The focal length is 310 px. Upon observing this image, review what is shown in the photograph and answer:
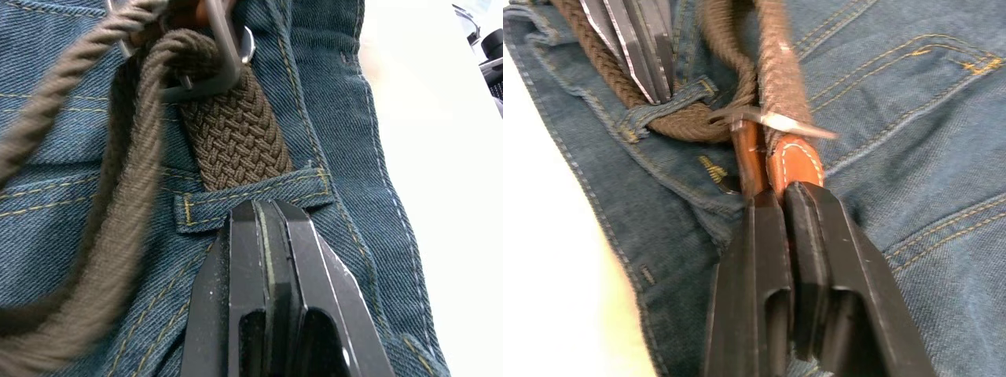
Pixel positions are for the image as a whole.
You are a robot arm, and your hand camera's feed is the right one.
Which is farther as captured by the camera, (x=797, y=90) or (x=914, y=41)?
(x=914, y=41)

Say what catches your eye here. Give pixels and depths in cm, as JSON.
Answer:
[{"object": "buckle prong", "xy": [779, 123], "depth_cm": 9.5}]

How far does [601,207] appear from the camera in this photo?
0.134 m

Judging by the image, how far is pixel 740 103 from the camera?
0.358ft

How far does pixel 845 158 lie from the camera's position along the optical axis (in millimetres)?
134

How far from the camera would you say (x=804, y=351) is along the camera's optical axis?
0.216 feet

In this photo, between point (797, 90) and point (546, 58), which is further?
point (546, 58)

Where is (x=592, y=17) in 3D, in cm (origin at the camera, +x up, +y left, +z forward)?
(7.1, 7.0, 13.0)

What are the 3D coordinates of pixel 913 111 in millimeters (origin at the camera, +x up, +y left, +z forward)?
(34, -74, 144)

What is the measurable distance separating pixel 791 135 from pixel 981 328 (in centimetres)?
9.0

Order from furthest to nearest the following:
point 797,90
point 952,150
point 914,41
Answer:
point 914,41, point 952,150, point 797,90

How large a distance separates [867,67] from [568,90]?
15.2 centimetres

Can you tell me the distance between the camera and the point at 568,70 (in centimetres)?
15.9

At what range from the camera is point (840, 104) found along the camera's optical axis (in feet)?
0.484

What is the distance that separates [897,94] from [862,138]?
0.110 feet

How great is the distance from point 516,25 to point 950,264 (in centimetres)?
23.7

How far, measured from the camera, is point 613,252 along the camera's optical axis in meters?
0.126

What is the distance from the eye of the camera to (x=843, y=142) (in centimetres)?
13.7
